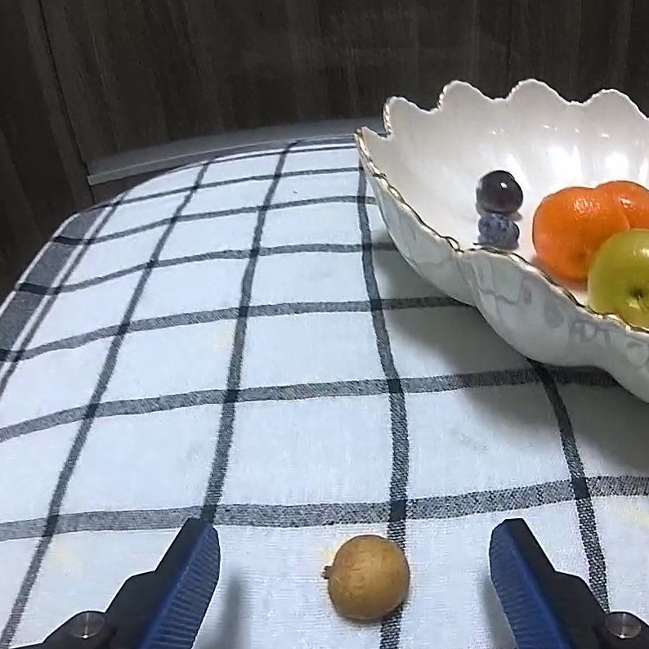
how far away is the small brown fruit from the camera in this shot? 12.2 centimeters
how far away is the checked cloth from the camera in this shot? 19.8 centimeters
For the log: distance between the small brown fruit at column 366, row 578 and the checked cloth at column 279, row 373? 10.0 centimeters
